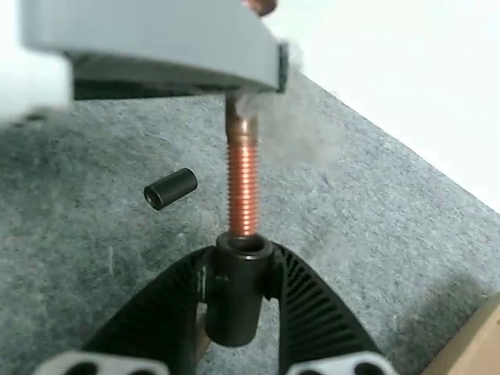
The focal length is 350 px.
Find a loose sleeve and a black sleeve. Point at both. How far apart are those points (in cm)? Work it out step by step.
Loose sleeve: at (170, 188), depth: about 23.6 cm
Black sleeve: at (236, 293), depth: about 11.5 cm
Difference across the image: about 6.2 cm
Depth difference = 23.6 - 11.5 = 12.1 cm
Total distance = sqrt(difference across the image^2 + depth difference^2) = sqrt(6.2^2 + 12.1^2) = 13.6 cm
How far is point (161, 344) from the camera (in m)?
0.079
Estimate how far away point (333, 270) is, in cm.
25.9
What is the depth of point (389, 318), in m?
0.249
